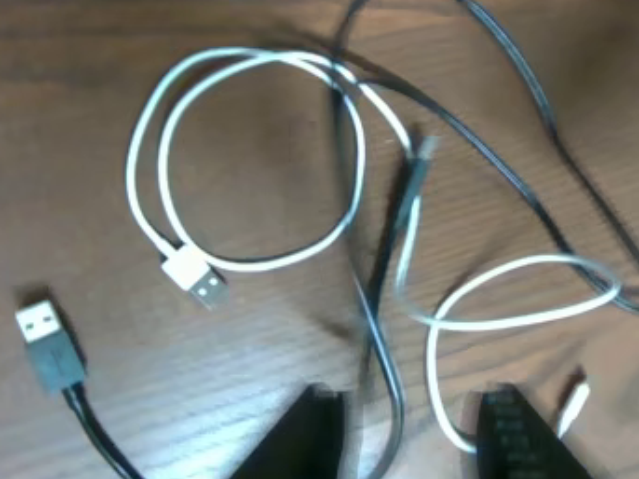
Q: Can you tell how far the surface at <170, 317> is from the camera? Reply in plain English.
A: Its depth is about 26.6 centimeters.
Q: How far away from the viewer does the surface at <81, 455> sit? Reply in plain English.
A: About 25.7 centimeters.
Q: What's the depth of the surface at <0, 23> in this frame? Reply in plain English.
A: Roughly 25.6 centimeters from the viewpoint.
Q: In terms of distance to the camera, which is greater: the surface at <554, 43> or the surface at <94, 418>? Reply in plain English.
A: Probably the surface at <554, 43>.
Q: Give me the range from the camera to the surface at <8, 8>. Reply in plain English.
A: 25.7 centimeters, roughly.
